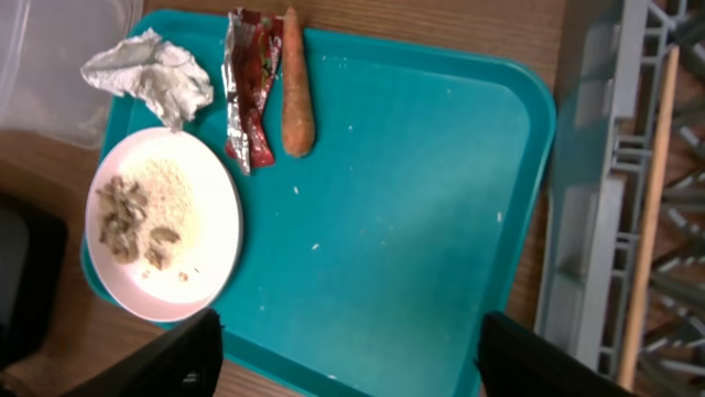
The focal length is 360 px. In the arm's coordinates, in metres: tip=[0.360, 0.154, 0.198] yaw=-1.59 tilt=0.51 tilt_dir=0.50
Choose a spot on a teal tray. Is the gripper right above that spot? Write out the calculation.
Teal tray: pixel (350, 314)
Where the gripper would land: (417, 242)
Error right in the image ≈ -0.056 m
Error up in the image ≈ -0.064 m
Image right, in the arm's axes = (cos(yaw), sin(yaw)) = (cos(-1.59), sin(-1.59)) = (-0.019, -1.000)
Image up, in the arm's axes = (-sin(yaw), cos(yaw)) = (1.000, -0.019)
Move = error right · image right + error up · image up = -0.056 · (-0.019, -1.000) + (-0.064) · (1.000, -0.019) = (-0.063, 0.057) m
Goal = tip + move = (0.360, 0.154) + (-0.063, 0.057) = (0.297, 0.211) m
Length of the move = √((-0.063)² + 0.057²) = 0.085 m
Lined up (within 0.02 m)? 0.085 ≥ 0.02, so no
